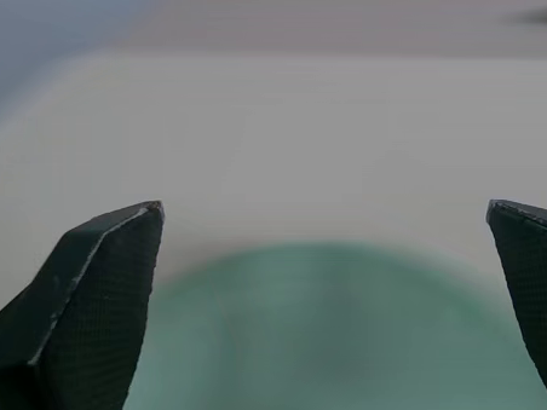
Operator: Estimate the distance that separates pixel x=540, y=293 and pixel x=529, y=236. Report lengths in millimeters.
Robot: 10
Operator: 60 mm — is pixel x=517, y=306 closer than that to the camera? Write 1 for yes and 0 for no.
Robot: 0
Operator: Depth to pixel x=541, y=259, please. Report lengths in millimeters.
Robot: 81
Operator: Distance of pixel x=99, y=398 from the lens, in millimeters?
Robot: 71
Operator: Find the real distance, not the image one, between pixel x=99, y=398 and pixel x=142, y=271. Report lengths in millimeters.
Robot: 26
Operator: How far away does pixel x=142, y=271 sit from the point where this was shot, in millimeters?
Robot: 92
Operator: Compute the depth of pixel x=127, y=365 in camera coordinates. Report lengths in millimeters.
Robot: 83
